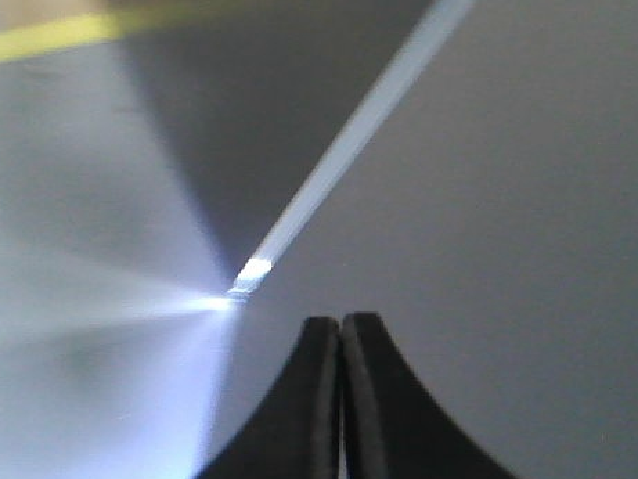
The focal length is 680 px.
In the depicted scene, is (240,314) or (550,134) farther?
(240,314)

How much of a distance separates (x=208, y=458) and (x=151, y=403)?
113 millimetres

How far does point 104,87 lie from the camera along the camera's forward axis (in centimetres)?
117.6

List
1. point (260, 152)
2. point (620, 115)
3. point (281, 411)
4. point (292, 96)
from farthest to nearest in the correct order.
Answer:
1. point (260, 152)
2. point (292, 96)
3. point (620, 115)
4. point (281, 411)

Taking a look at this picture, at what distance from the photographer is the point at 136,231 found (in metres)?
1.126

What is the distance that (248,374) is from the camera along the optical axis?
0.970m

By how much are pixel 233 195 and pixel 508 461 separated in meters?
0.581

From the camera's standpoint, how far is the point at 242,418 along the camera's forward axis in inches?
41.65

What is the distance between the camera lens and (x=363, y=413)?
8.9 centimetres

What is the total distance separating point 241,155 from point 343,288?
0.929 ft

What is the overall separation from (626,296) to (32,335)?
87.5 cm

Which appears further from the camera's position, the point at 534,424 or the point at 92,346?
the point at 92,346

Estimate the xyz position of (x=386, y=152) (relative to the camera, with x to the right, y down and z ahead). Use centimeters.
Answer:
(5.8, -7.4, 58.8)

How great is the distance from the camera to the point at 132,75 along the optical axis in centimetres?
113.5

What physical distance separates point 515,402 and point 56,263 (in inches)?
32.21

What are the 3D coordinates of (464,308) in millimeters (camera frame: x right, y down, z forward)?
(99, 47, 478)

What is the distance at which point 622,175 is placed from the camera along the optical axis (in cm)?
36.7

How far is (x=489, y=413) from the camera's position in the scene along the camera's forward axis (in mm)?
447

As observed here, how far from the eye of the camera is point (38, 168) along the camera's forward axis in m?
1.106

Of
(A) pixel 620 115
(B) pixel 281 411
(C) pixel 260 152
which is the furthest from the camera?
(C) pixel 260 152

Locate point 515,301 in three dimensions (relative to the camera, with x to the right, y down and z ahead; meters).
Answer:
(0.122, 0.039, 0.434)

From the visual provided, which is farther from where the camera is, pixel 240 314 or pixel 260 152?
pixel 240 314

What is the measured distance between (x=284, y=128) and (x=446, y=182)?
26.8 cm
